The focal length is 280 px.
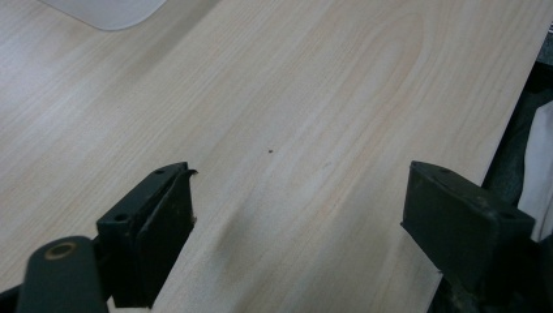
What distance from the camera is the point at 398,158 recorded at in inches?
4.99

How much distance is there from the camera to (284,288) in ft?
0.36

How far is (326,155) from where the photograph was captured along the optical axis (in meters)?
0.13

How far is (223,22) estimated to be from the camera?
180 millimetres

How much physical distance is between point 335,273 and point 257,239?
3.4cm

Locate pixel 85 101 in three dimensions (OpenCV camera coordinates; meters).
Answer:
(-0.112, -0.032, 0.165)

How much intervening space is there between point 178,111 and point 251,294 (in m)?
0.10

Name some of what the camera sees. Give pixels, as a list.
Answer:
- box [111, 11]

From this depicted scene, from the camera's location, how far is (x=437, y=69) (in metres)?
0.14

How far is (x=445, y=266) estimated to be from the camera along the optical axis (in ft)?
0.25

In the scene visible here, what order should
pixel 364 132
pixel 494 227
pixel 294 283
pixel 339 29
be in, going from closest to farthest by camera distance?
pixel 494 227 → pixel 294 283 → pixel 364 132 → pixel 339 29

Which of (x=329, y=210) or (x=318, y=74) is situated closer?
(x=329, y=210)

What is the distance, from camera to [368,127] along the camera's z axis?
5.32 inches

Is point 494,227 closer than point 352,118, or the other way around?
point 494,227

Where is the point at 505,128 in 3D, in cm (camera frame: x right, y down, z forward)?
(10.4, -1.2, 12.7)

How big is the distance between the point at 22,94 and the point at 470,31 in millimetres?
265

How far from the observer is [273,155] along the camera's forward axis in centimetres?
13.5

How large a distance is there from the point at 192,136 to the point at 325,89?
73mm
